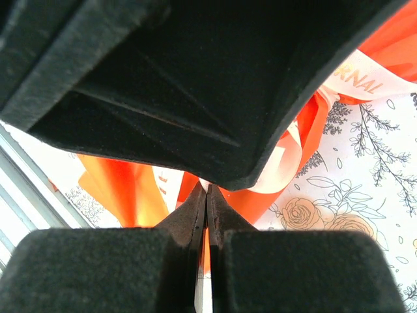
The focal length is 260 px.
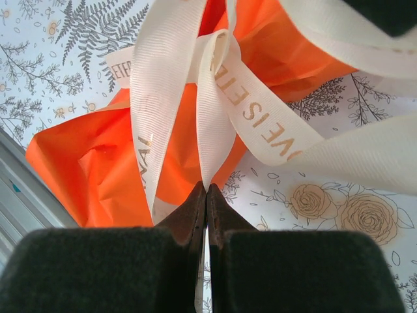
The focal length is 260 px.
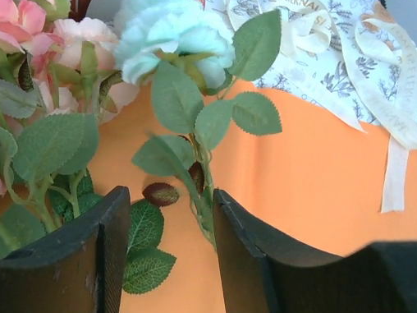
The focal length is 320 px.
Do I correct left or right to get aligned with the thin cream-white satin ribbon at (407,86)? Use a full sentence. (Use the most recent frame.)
To bring the tool in line with the thin cream-white satin ribbon at (407,86), nudge it right.
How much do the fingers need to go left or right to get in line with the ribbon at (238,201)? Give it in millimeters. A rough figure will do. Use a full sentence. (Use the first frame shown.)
The arm's lateral step to align the jaws with the ribbon at (238,201) is 20mm to the right.
